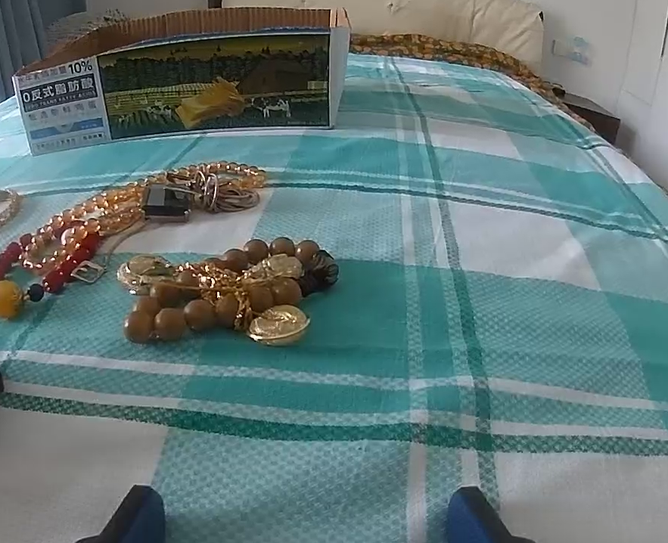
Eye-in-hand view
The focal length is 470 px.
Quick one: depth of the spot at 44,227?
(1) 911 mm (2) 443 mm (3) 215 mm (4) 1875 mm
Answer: 3
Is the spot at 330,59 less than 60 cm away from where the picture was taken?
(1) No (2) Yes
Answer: 2
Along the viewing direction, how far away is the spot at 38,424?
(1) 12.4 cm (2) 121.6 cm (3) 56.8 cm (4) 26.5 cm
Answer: 1
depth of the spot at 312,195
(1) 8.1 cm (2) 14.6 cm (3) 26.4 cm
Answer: 3
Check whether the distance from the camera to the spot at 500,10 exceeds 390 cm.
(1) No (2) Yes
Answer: 1
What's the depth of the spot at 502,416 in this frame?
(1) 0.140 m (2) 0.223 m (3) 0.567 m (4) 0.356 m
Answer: 1
